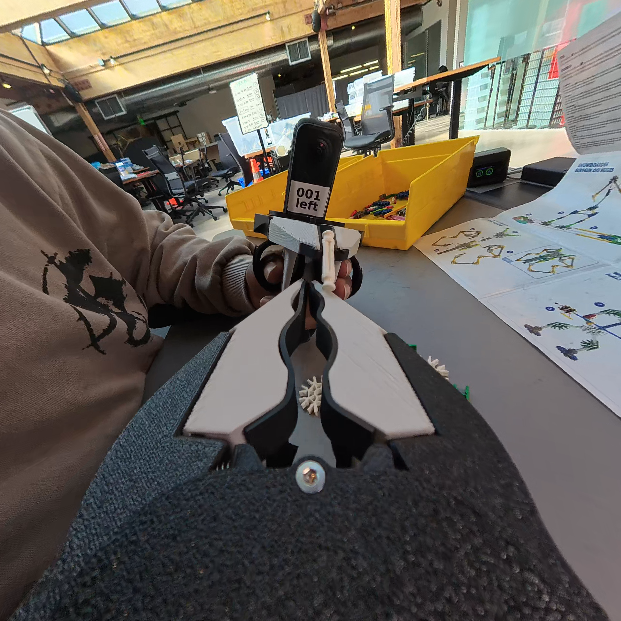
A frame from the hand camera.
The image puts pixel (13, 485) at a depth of 16.7 cm.
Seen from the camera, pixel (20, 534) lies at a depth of 16.1 cm.
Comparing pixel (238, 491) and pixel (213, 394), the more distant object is pixel (213, 394).
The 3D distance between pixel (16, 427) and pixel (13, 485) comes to 3.5 cm.
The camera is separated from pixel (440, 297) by 30.2 cm.
